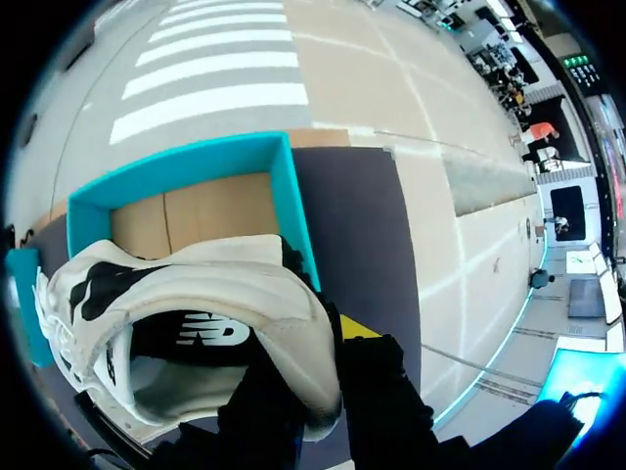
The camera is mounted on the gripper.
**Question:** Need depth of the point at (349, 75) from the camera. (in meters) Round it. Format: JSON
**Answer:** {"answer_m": 1.4}

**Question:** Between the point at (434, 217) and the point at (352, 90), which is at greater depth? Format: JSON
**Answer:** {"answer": "point at (434, 217)"}

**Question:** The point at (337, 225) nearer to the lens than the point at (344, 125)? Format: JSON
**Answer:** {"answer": true}

